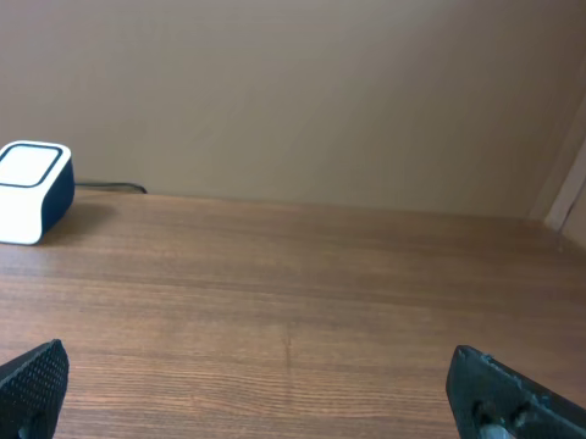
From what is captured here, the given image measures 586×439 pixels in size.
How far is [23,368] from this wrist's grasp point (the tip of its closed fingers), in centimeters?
4.9

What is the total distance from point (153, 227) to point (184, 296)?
0.157m

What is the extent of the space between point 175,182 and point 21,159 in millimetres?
213

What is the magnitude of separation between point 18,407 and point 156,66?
536 mm

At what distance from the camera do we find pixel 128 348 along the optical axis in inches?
12.77

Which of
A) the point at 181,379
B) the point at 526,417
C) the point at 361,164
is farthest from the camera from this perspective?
the point at 361,164

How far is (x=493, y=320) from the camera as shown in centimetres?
44.5

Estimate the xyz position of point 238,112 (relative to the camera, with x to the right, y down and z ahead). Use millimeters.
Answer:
(-80, -156, 572)

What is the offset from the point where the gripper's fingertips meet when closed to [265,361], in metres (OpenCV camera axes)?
(-0.015, 0.087, 0.243)

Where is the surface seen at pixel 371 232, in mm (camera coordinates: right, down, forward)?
(114, 19, 594)

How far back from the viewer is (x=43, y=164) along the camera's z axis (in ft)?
1.500

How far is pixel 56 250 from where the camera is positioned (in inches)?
17.07

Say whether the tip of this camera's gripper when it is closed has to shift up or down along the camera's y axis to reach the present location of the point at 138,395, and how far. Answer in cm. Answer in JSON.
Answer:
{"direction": "down", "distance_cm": 9.7}

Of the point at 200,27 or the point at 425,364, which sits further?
the point at 200,27

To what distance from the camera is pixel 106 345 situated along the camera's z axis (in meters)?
0.323

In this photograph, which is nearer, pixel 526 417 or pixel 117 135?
pixel 526 417

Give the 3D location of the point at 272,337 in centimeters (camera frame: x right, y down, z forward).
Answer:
(-1.9, 10.9, 36.5)

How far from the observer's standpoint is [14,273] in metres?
0.386

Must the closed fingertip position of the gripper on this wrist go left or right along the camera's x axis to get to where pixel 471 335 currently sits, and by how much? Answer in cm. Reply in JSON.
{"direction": "right", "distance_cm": 18.8}

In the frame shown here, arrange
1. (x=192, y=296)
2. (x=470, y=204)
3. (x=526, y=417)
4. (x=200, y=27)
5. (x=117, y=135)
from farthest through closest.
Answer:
(x=470, y=204)
(x=117, y=135)
(x=200, y=27)
(x=192, y=296)
(x=526, y=417)

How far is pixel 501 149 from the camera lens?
2.143 ft

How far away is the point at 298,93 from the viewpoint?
1.873ft

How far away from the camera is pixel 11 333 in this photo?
0.316 metres

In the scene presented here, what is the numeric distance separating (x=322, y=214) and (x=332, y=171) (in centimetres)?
7.0

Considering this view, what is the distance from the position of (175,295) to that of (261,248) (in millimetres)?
143

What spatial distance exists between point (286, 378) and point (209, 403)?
6.7cm

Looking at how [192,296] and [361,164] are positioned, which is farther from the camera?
[361,164]
